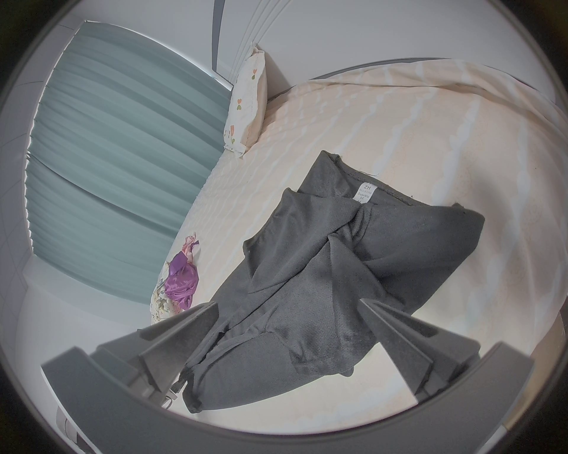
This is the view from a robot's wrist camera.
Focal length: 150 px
If I'm looking through this camera, how far away is the spot at pixel (x=325, y=122)? 28 centimeters
Give the depth of the spot at pixel (x=205, y=174) relative to the camera. 140 centimeters
Quick one: the spot at pixel (x=213, y=292) nearer the lens than the spot at pixel (x=260, y=362)? (Y/N) N
distance from camera to the spot at pixel (x=197, y=202)? 101 centimeters
Checking: how far is the spot at pixel (x=213, y=292) from the spot at pixel (x=260, y=362)? 22 centimeters
From this vantage point, how far off is the spot at pixel (x=332, y=100)? 29 centimeters
What distance is the spot at pixel (x=197, y=176) from the camera at? 137 centimeters
